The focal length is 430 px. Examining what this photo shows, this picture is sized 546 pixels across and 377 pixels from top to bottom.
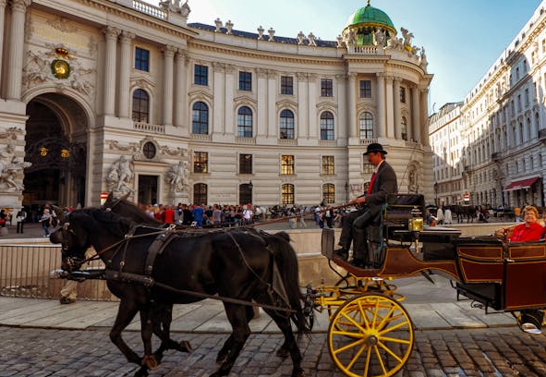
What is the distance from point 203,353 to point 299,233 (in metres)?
9.39

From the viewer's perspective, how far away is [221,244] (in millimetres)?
5068

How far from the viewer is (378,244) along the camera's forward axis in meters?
5.15

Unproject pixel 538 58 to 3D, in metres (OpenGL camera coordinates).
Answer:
(27.20, 13.26, -39.08)

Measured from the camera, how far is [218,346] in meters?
6.25

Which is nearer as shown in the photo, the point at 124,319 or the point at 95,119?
the point at 124,319

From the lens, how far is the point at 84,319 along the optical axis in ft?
26.2

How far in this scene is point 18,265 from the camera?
10.7 metres

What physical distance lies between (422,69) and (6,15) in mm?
34283

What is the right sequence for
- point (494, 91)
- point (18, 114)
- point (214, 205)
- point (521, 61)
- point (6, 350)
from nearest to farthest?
point (6, 350), point (18, 114), point (214, 205), point (521, 61), point (494, 91)

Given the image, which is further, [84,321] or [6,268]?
[6,268]

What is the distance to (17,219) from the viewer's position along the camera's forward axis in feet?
87.9

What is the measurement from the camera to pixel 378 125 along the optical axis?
128 ft

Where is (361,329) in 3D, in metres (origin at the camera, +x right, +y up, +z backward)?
(0.99, -1.50, -4.68)

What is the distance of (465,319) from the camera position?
22.1 feet

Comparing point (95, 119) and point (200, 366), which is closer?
point (200, 366)

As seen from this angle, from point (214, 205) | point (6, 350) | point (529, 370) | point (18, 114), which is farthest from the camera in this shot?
point (214, 205)

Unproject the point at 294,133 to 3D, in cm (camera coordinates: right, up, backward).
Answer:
(218, 515, -3964)

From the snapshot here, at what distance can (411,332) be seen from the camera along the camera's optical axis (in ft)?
15.1

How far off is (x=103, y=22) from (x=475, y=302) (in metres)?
31.7

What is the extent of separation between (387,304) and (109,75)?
102 feet

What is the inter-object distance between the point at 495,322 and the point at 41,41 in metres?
32.2

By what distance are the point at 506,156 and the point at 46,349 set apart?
51.3m
